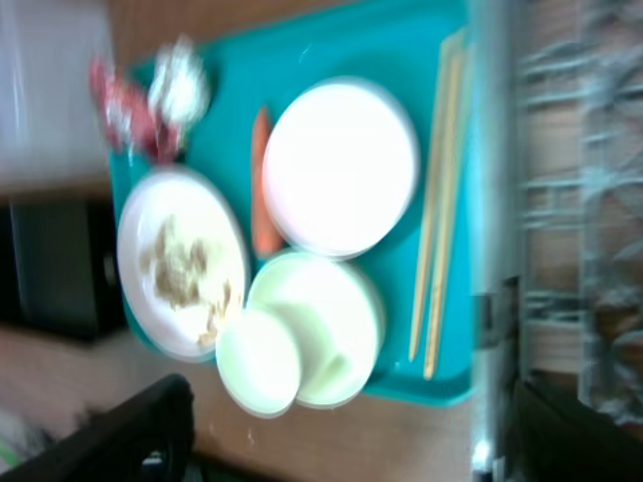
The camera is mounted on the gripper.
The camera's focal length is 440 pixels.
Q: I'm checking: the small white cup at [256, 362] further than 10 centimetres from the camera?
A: yes
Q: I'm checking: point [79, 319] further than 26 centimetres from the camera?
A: yes
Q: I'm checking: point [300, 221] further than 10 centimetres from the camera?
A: yes
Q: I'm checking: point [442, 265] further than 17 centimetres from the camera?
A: yes
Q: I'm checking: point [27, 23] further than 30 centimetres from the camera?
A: yes
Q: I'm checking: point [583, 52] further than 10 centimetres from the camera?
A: yes
